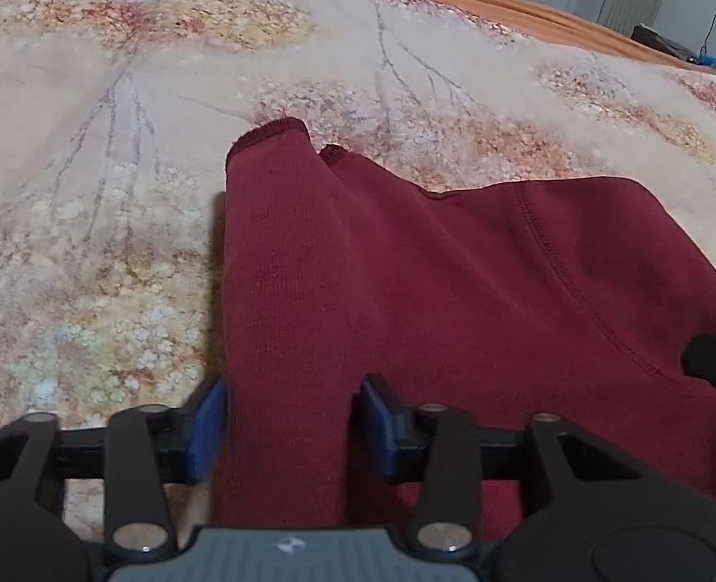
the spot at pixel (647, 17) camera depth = 2277 mm.
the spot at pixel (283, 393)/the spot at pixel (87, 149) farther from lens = The spot at pixel (87, 149).
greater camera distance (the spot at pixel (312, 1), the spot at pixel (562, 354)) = The spot at pixel (312, 1).
